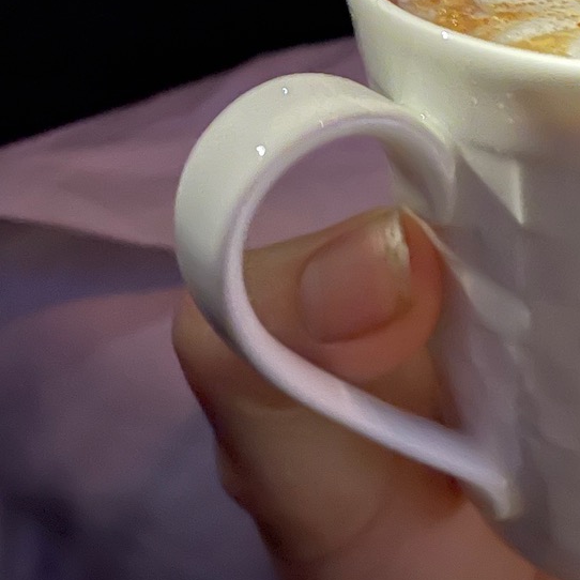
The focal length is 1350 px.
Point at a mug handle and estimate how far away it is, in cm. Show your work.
Location: (230, 215)
Edges: (246, 93), (497, 517)
Size in pixels = √((497 - 246)² + (517 - 93)²) = 493 px
Actual size ≈ 5.7 cm
Depth = focal length · actual size / size in pixels = 1350 · 5.7 / 493 = 15.6 cm
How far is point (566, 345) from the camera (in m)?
0.17
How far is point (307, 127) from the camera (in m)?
0.15
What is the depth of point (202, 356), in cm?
23.0
